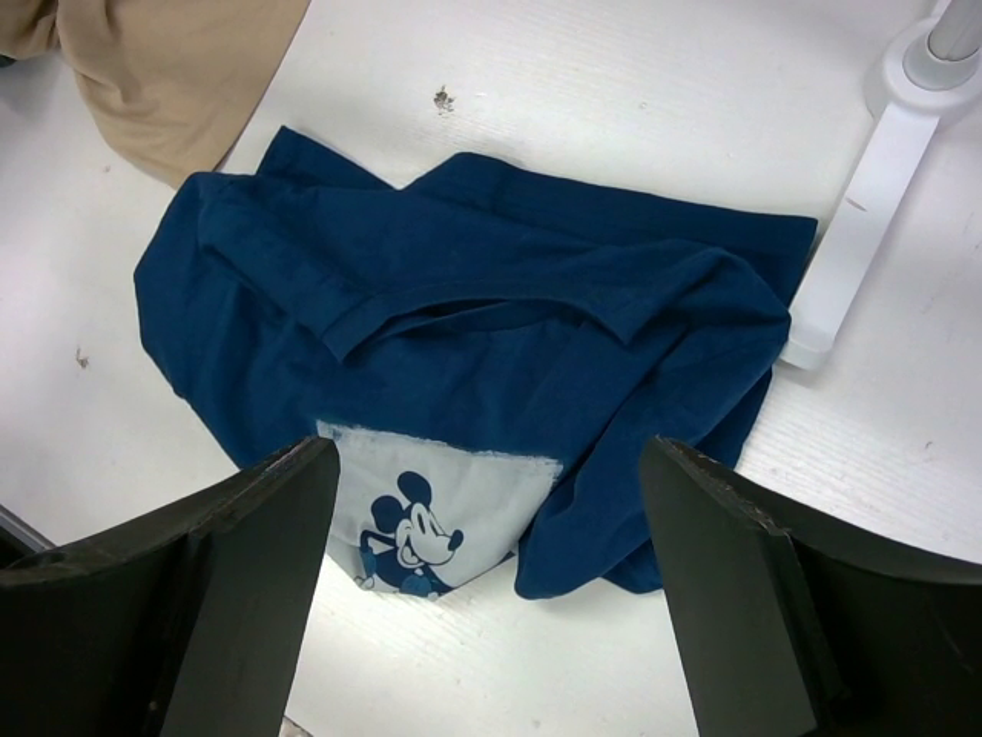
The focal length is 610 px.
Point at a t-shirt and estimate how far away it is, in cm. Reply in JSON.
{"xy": [505, 306], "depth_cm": 38.6}
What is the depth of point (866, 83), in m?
0.367
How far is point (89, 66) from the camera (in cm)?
48.1
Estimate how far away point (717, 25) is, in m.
0.394
